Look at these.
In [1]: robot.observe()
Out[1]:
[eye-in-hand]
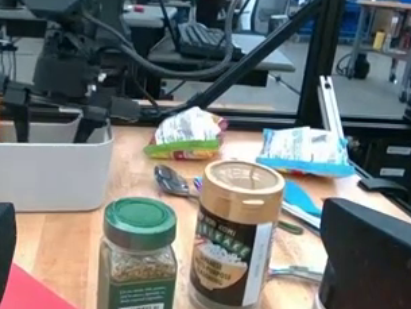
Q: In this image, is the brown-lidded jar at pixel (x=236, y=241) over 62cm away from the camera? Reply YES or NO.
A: NO
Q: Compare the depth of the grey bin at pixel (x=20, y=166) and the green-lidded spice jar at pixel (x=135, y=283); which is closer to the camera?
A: green-lidded spice jar
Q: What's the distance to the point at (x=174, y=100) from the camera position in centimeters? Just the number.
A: 97.8
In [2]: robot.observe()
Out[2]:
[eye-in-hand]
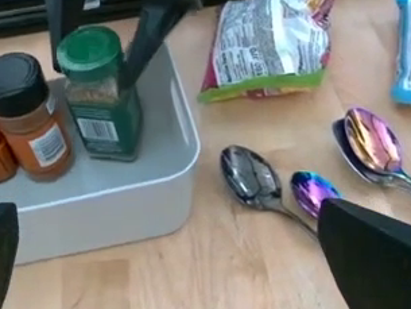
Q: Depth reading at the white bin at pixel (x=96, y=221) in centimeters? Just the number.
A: 27.7
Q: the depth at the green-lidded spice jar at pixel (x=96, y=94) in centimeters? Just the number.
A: 28.8
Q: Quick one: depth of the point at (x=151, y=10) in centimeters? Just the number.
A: 28.0
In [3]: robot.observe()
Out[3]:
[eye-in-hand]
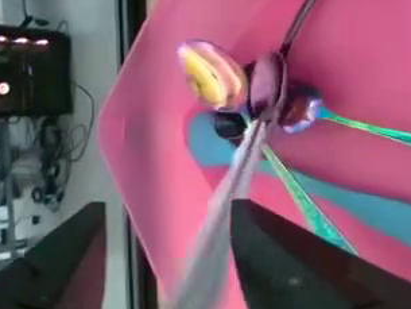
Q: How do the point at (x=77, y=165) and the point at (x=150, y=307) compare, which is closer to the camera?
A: point at (x=150, y=307)
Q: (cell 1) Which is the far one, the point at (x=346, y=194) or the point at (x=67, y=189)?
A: point at (x=346, y=194)
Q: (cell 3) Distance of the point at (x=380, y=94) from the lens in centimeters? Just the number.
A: 23.0
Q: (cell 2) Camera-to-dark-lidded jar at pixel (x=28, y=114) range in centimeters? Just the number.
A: 27.8
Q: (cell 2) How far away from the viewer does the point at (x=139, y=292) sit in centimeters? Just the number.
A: 29.5
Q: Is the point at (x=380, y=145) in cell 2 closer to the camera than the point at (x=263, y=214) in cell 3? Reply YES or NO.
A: NO
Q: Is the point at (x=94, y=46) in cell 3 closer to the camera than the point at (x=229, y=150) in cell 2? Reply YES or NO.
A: NO
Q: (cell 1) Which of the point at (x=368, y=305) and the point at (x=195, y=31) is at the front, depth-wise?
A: point at (x=368, y=305)
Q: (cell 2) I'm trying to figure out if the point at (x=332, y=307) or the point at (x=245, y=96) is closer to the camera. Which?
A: point at (x=332, y=307)
